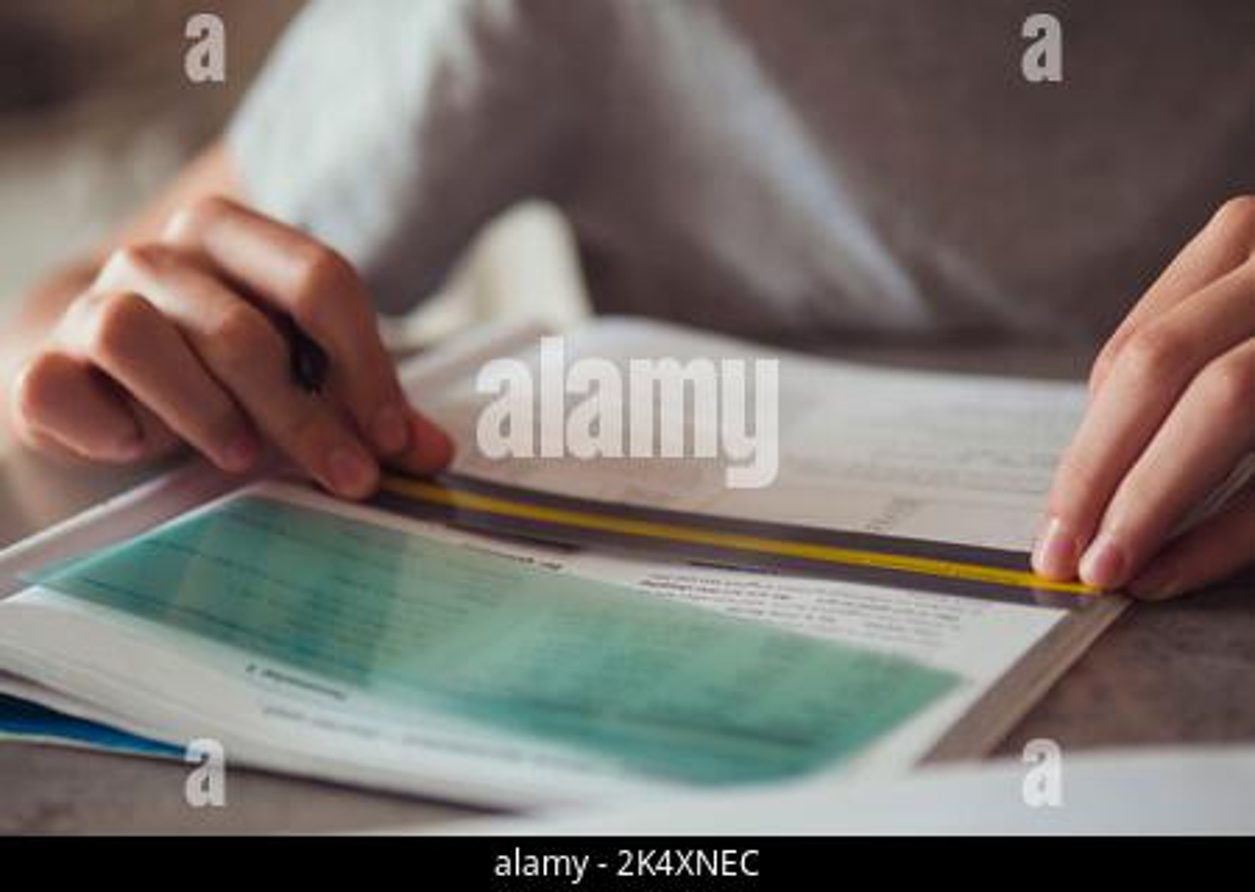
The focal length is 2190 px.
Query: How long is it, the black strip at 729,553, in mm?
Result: Probably 170 millimeters.
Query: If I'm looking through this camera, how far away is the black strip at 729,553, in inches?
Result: Around 19.9 inches.
